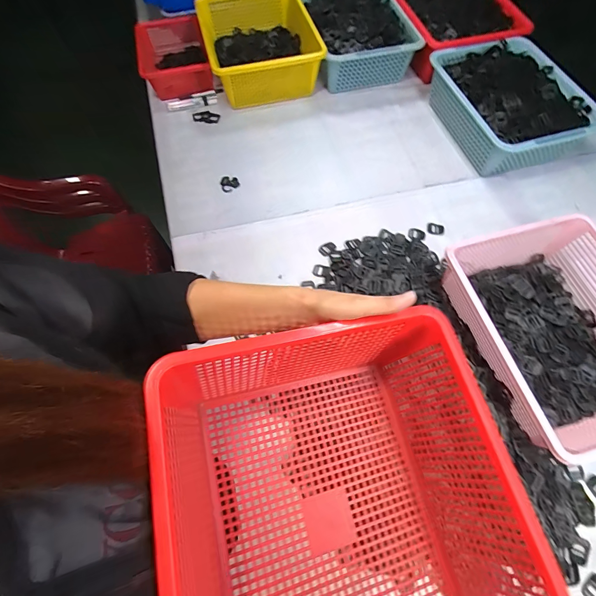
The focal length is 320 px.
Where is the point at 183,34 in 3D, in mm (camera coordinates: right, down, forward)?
(-397, -914, 1125)

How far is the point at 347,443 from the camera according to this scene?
0.397m

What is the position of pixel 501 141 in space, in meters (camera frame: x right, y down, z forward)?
(0.481, -0.369, 0.766)

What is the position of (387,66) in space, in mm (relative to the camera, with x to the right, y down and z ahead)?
(272, -702, 986)

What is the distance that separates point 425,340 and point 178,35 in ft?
4.368

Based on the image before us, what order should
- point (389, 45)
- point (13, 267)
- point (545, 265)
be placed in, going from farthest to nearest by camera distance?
point (389, 45), point (545, 265), point (13, 267)

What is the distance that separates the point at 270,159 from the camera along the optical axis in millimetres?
879

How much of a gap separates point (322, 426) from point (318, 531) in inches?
4.26

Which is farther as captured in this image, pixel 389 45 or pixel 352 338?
pixel 389 45

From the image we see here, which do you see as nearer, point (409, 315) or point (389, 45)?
point (409, 315)

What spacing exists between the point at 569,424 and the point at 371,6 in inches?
51.76

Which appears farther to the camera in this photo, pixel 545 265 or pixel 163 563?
pixel 545 265

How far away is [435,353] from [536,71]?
0.903 m

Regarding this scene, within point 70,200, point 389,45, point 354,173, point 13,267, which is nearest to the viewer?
point 13,267

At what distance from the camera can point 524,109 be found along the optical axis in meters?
0.808

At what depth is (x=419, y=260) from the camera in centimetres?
71.3

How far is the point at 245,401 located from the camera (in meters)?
0.395

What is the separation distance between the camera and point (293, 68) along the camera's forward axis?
0.902m

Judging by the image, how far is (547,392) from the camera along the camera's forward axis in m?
0.592

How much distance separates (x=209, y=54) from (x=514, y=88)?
990mm

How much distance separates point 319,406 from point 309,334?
5.52 inches

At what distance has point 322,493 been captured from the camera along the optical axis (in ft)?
1.218

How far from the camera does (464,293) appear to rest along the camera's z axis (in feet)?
2.017
